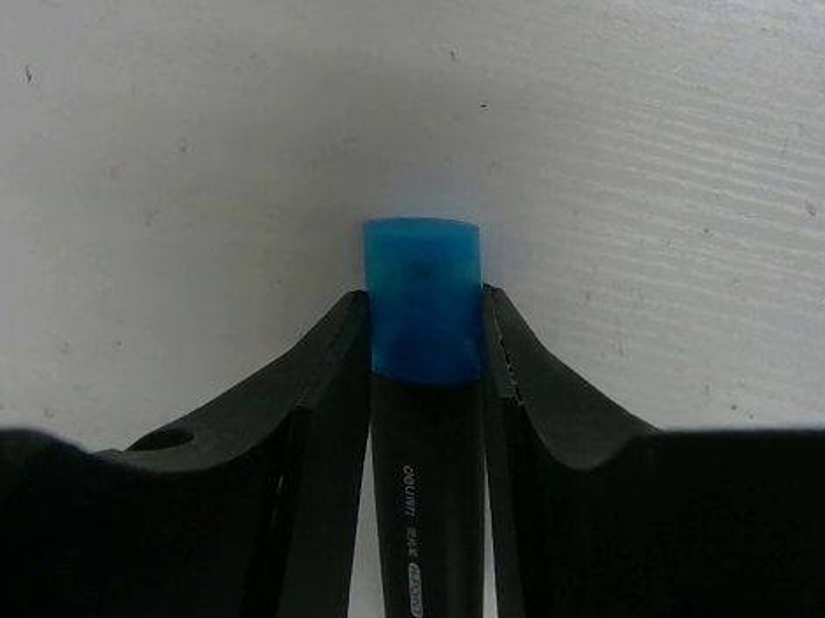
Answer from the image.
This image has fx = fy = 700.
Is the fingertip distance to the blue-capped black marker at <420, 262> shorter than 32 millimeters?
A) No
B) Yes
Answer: B) Yes
